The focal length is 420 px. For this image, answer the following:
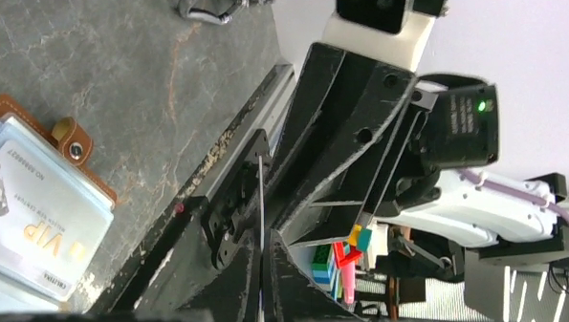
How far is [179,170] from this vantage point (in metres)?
0.383

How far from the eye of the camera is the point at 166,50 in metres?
0.369

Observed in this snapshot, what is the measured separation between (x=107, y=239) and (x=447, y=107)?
0.841 feet

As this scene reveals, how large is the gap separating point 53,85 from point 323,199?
7.03 inches

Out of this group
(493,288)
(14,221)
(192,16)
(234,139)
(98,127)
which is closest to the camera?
(14,221)

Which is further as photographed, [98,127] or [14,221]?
[98,127]

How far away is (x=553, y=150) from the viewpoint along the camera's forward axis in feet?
2.298

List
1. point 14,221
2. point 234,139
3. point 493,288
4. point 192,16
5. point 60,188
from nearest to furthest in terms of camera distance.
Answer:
1. point 14,221
2. point 60,188
3. point 192,16
4. point 234,139
5. point 493,288

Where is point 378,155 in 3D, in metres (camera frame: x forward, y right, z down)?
(0.232, 0.051, -0.003)

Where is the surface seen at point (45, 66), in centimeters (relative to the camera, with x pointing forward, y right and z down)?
(24.5, -14.3, -5.7)

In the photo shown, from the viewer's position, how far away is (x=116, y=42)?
307mm

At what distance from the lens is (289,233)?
0.648ft

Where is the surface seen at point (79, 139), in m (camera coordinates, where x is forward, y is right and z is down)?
(0.244, -0.123, -0.013)

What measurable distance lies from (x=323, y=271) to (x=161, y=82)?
0.581 m

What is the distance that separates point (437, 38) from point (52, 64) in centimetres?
54.3

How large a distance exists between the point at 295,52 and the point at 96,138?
48.5cm

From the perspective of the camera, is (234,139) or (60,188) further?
(234,139)

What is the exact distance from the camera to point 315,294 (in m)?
0.084

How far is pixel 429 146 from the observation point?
0.304 metres

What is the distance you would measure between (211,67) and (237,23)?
0.097 m

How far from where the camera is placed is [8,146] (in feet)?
0.660

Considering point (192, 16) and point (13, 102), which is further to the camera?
point (192, 16)

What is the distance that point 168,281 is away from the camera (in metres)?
0.355
